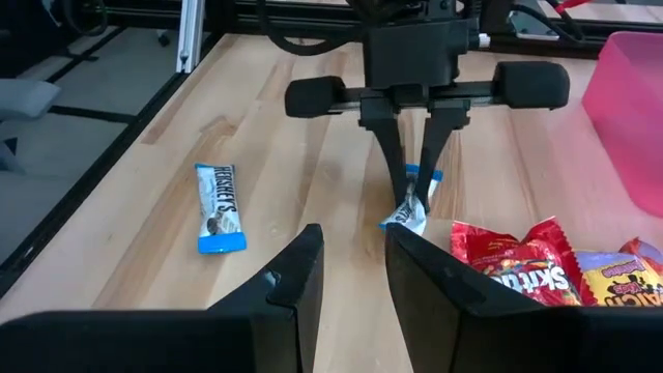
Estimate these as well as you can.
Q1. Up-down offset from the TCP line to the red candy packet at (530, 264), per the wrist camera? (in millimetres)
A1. 70 mm down

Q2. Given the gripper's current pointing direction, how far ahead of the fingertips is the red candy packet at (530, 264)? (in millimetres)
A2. 90 mm

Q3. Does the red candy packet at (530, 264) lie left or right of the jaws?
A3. right

